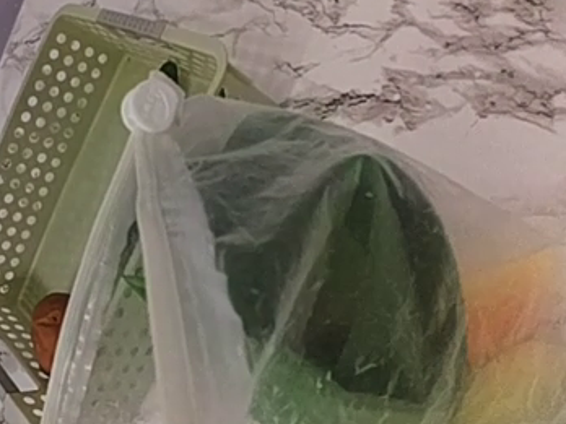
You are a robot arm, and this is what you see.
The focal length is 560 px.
<question>What's the depth of the spot at pixel column 459, row 317 in this frame? Round it. Say it as you would aloud.</question>
<answer>Eleven inches</answer>
<question>What's the depth of the spot at pixel column 537, row 314 in this frame? Round it. Say it as you would aloud.</question>
<answer>Eleven inches</answer>
<question>What's the depth of the spot at pixel column 18, row 341 in this frame? Round it. Say it as you would aloud.</question>
<answer>Seventeen inches</answer>
<question>What's the depth of the spot at pixel column 246, row 13 in this frame? Round it. Say it as you would aloud.</question>
<answer>Seventeen inches</answer>
<question>What's the depth of the spot at pixel column 407, row 402 in this frame? Round it. Say it as you would aloud.</question>
<answer>Ten inches</answer>
<question>What's the depth of the spot at pixel column 563, row 224 in this frame? Round it. Say it as you would aloud.</question>
<answer>Eleven inches</answer>
<question>What is the depth value of the spot at pixel column 251, row 96? Round it. Say it as you would aloud.</question>
<answer>Fourteen inches</answer>
<question>what's the real distance the spot at pixel column 251, row 96 to the spot at pixel column 407, row 402
Round it. Say it as you would aloud.</question>
<answer>Eight inches</answer>
